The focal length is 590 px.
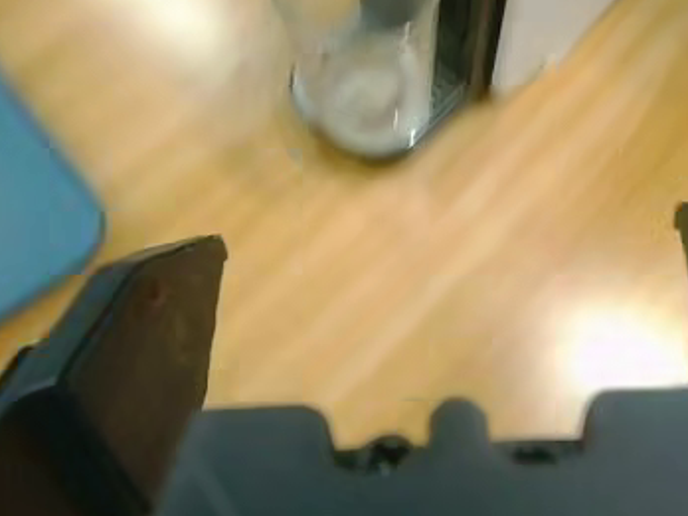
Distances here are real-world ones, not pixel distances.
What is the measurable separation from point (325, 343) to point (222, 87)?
170mm

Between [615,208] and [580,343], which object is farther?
[615,208]

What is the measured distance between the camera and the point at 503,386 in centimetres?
29.0

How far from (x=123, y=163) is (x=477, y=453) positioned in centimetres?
34.1

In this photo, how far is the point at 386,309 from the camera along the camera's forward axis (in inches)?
12.26

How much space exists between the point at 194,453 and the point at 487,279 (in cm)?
27.1

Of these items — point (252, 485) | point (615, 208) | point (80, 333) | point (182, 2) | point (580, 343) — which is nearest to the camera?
point (252, 485)

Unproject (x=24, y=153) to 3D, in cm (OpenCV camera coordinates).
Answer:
(-17.5, -5.8, 36.2)

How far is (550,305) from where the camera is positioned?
30.3 cm

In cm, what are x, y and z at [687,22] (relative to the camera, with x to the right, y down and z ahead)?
(22.7, -15.8, 36.6)

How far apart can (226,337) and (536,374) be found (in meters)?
0.161

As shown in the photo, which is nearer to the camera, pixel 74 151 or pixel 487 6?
pixel 487 6

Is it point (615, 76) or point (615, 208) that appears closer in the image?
point (615, 208)

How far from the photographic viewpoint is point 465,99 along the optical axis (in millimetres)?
338

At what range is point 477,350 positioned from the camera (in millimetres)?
298

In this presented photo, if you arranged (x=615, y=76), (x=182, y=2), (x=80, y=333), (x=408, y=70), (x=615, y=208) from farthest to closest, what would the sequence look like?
1. (x=182, y=2)
2. (x=615, y=76)
3. (x=615, y=208)
4. (x=408, y=70)
5. (x=80, y=333)

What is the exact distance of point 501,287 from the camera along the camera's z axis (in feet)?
1.016

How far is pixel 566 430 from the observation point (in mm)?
279

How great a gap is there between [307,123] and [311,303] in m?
0.106

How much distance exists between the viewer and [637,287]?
0.302 metres

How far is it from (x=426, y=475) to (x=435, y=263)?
272 mm

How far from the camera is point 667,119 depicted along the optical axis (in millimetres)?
340

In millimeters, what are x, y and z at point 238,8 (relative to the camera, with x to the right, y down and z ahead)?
(-65, -157, 394)
